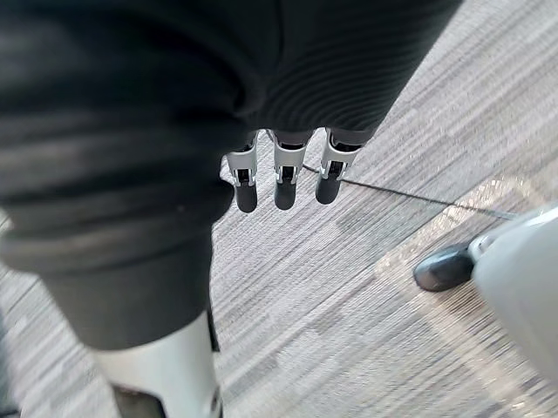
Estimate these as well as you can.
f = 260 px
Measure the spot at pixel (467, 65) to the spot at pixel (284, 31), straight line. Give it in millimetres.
682
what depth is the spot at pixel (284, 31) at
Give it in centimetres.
5
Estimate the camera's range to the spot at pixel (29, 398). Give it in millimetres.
829
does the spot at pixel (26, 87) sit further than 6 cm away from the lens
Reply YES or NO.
NO
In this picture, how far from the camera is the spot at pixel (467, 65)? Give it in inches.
21
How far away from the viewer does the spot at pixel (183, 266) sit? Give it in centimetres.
6
